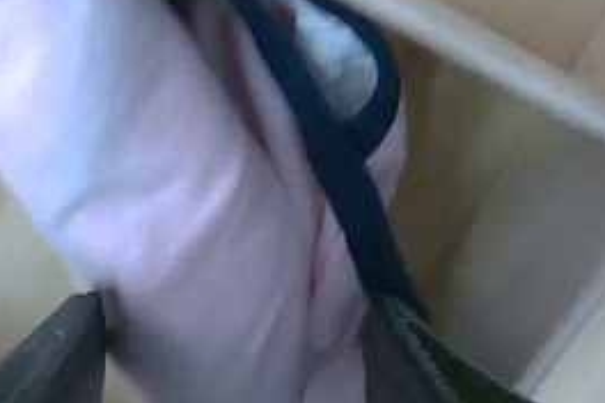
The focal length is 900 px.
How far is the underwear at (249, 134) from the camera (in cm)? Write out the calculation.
Physical size ≈ 5.8 cm
Edges: (62, 255), (386, 47)
Size in the image = √((386 − 62)² + (255 − 47)²) = 385 px
Distance = focal length × physical size / size in the image = 900 × 5.8 / 385 = 13.6 cm
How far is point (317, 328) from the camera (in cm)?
14.0
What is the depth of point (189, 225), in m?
0.13
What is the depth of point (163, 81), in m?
0.13
